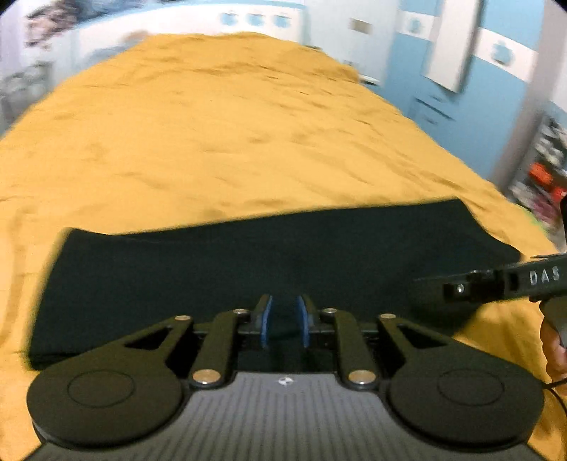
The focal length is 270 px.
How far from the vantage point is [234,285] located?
0.24 m

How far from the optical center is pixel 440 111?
1374mm

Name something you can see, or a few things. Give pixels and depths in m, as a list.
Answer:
- headboard (247,21): 1.229 m
- orange bedspread (212,134): 0.483 m
- wardrobe (442,88): 1.288 m

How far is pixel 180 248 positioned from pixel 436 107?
1826 mm

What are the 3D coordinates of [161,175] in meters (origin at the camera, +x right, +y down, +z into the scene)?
(-0.187, -0.095, 0.366)

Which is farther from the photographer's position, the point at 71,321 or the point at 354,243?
the point at 354,243

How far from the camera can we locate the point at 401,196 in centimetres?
39.0

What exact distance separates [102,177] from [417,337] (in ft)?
1.51

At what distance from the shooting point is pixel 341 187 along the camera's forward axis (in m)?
0.39

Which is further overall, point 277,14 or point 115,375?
point 277,14

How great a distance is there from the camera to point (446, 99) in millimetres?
1289

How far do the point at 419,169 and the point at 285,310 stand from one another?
0.42 m

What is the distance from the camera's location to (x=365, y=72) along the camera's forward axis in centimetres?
172.0

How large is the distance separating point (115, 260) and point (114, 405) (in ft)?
0.80

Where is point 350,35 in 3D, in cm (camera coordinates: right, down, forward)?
(49.1, -148.6, 147.7)

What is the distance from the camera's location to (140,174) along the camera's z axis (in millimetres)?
363

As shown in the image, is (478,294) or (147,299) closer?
(478,294)

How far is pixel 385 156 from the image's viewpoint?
48.2 centimetres
